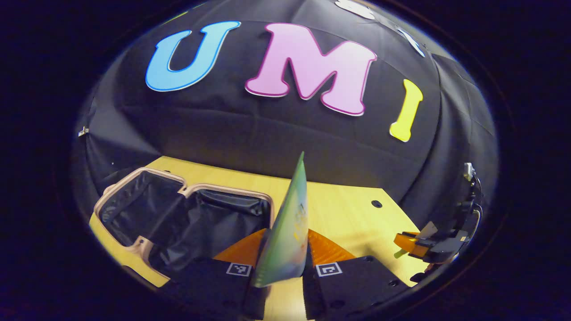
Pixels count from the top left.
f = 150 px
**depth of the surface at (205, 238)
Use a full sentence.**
The estimated depth of the surface at (205, 238) from the camera is 24.4 cm.

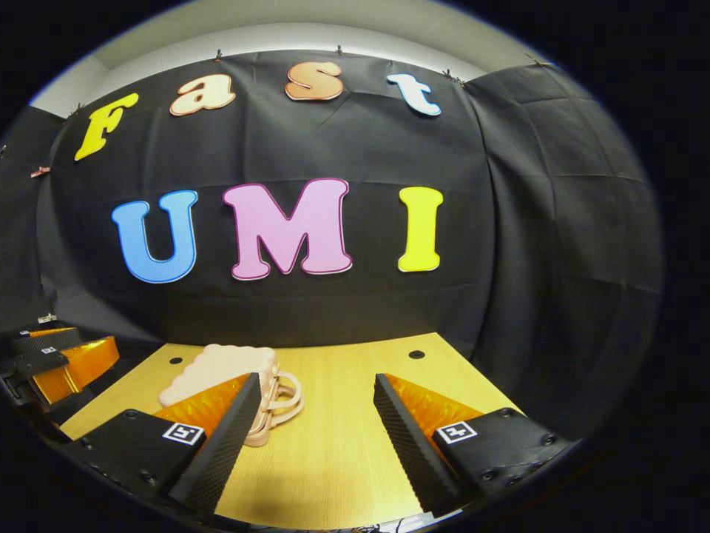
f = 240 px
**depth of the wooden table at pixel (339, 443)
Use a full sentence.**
The estimated depth of the wooden table at pixel (339, 443) from the camera is 36.5 cm.

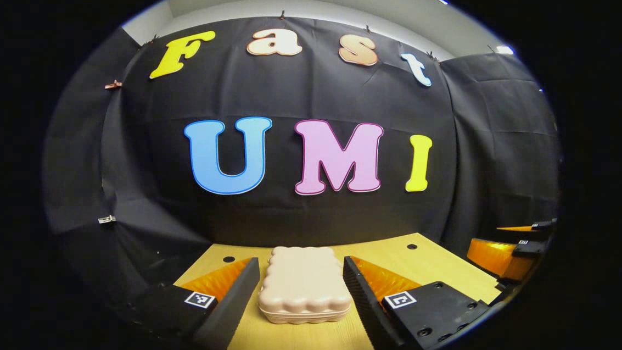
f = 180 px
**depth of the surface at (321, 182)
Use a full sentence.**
The estimated depth of the surface at (321, 182) from the camera is 68.3 cm.

